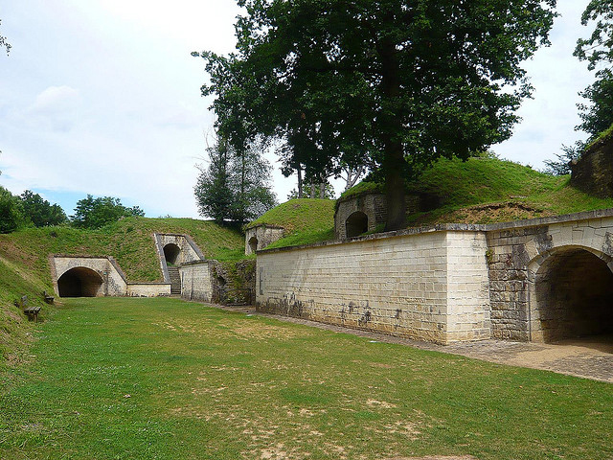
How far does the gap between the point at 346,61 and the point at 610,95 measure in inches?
680

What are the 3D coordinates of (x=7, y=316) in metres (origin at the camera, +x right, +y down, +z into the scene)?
(-6.30, 1.82, 9.14)

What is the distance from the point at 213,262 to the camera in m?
24.7

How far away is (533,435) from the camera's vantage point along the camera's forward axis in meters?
4.42

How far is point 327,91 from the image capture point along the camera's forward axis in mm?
13133

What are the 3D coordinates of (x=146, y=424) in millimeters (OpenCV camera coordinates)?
(-1661, 2008, 4496)

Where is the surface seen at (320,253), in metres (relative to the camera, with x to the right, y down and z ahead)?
(0.47, 0.80, 14.83)

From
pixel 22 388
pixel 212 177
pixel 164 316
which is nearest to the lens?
pixel 22 388

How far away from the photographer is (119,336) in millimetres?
10469

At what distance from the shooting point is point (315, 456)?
389 centimetres

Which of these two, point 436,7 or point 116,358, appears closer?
point 116,358

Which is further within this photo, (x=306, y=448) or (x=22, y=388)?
(x=22, y=388)

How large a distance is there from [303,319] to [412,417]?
1082 cm

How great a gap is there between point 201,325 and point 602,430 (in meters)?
11.1

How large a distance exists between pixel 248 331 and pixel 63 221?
60.7 meters

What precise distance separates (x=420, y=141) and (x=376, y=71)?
4134 millimetres

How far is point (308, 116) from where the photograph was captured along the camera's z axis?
15750 millimetres

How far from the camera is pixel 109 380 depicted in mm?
6168

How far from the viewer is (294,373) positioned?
279 inches

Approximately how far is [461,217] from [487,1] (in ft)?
20.7

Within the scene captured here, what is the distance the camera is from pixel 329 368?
7.48 meters

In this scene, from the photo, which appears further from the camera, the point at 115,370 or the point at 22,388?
the point at 115,370

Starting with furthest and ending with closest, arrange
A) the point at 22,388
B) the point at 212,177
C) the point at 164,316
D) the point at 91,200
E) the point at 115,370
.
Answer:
the point at 91,200 > the point at 212,177 > the point at 164,316 > the point at 115,370 > the point at 22,388
